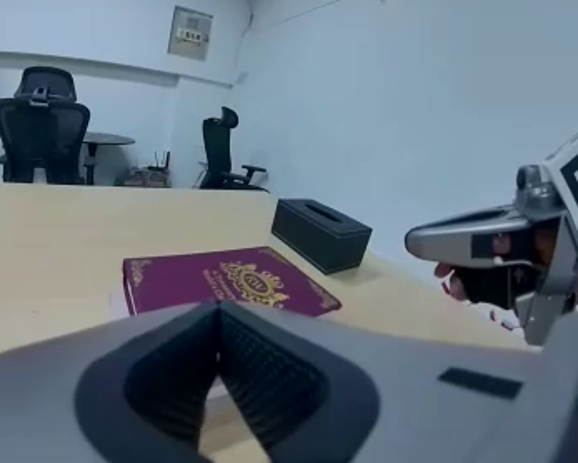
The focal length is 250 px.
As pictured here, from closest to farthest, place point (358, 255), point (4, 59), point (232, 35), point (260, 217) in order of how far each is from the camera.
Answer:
point (358, 255)
point (260, 217)
point (4, 59)
point (232, 35)

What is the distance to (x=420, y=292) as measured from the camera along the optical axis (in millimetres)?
573

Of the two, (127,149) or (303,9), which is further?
(127,149)

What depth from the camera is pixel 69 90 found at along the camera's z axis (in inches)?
32.76

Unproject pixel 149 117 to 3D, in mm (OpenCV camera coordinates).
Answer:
(-1495, -1234, 2243)

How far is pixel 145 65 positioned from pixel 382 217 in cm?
256.9

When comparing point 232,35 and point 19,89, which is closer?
point 19,89

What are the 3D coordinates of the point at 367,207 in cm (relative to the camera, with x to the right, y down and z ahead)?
(50.9, -14.6, 167.4)

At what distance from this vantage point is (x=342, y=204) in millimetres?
1813

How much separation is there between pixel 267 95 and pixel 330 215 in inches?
82.73

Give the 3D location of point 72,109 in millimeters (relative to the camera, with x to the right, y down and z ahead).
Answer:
(-1057, -585, 834)

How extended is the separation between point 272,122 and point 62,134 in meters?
1.81

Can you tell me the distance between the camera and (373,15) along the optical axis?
4.424 ft

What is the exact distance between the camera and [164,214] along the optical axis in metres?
0.60

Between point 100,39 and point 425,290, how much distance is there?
9.772 ft

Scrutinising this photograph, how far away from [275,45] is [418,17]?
1.41m

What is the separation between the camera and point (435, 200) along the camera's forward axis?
135.8 centimetres

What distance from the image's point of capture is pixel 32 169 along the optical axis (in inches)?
32.96

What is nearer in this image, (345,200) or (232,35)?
(345,200)

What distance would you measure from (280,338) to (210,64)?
305.3cm

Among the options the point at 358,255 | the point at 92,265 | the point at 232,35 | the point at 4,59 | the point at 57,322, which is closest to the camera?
the point at 57,322

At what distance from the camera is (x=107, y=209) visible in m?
0.52

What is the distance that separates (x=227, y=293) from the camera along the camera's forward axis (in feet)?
0.89
